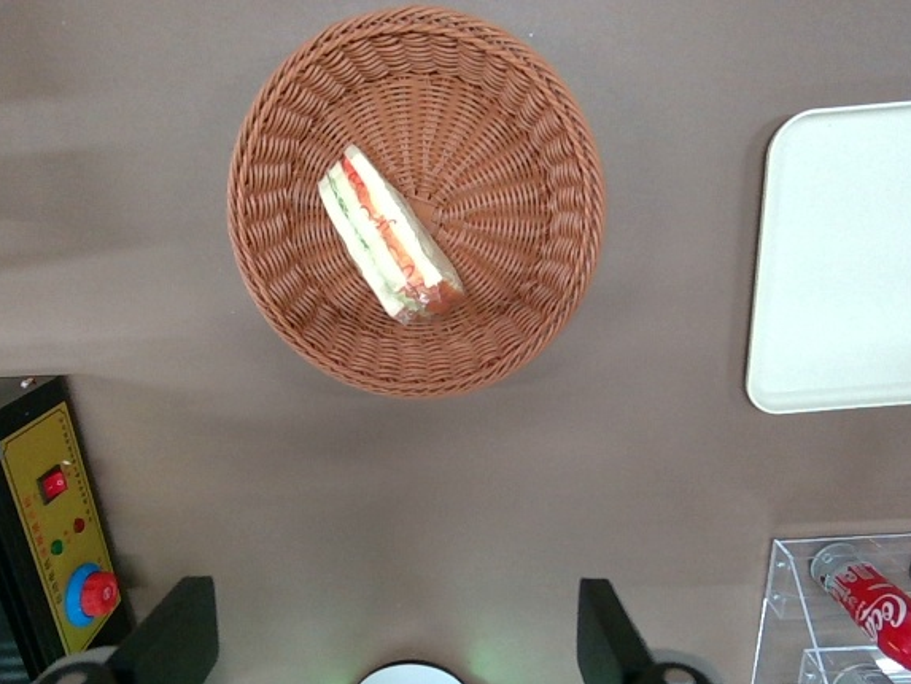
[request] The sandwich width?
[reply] 58 mm
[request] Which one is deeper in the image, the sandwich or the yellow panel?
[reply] the yellow panel
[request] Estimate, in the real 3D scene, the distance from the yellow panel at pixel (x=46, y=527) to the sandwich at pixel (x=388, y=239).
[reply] 402 mm
